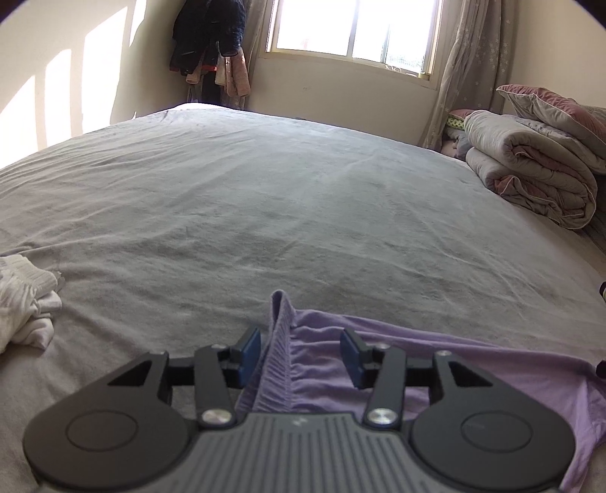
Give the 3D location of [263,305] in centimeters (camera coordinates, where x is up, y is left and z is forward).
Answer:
(-3.0, 2.8, 21.8)

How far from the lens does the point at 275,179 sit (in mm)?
463

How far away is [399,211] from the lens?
430 mm

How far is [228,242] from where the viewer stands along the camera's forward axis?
0.28 m

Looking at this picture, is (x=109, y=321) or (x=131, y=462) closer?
(x=131, y=462)

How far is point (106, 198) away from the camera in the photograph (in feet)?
1.10

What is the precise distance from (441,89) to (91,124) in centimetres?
246.7

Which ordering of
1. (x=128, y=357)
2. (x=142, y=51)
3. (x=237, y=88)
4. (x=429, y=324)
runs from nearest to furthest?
(x=128, y=357)
(x=429, y=324)
(x=142, y=51)
(x=237, y=88)

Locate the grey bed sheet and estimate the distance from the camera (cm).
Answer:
[303,197], 41.4 cm

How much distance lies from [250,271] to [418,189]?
468mm

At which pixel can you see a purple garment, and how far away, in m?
[420,340], 0.195 m

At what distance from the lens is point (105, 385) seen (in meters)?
0.06

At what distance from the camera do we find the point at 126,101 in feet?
4.78

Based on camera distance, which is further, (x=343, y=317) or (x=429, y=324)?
(x=429, y=324)

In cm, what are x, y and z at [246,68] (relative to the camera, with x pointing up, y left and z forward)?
(166.8, 43.8, 192.7)

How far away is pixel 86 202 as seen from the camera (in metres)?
0.32

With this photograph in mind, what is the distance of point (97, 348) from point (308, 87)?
2418 millimetres

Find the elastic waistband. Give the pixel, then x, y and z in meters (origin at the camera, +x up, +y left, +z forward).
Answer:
(280, 333), at (-0.043, 0.012, 0.180)

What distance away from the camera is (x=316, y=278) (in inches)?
10.12

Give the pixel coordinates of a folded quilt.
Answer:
(537, 178)

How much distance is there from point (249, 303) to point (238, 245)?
8.4 centimetres
